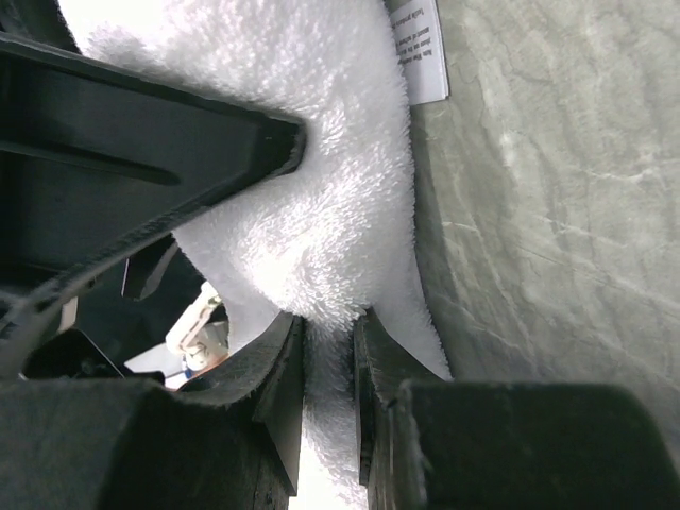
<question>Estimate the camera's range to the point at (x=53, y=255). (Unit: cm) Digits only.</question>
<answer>11.2</answer>
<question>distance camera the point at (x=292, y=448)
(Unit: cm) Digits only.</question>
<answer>9.3</answer>
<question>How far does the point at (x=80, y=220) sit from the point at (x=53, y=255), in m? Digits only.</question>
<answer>0.013</answer>
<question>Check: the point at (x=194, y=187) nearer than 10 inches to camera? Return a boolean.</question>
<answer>True</answer>
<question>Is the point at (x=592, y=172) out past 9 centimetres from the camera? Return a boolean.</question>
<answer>False</answer>
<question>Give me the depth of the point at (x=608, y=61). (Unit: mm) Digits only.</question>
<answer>63</answer>
